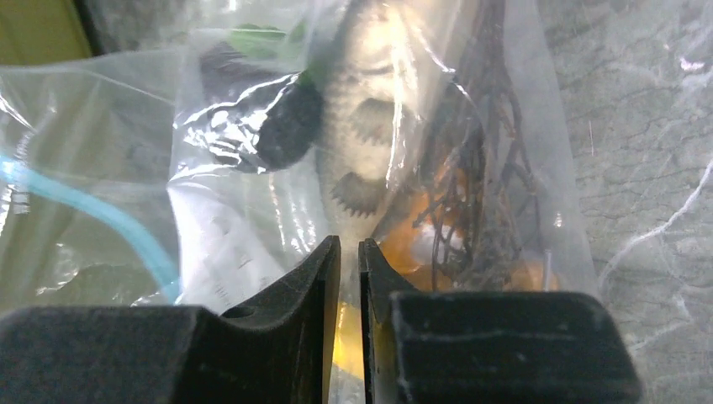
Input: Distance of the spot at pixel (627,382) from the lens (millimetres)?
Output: The distance between the lens and the spot at pixel (627,382) is 29 millimetres.
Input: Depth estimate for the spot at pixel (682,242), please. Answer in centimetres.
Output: Looking through the camera, the spot at pixel (682,242) is about 13.1 centimetres away.
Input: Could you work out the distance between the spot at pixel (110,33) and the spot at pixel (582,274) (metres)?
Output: From the spot at pixel (110,33) to the spot at pixel (582,274) it is 0.360 metres.
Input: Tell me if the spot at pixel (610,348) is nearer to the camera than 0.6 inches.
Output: No
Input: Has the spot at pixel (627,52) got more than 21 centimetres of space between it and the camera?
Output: No
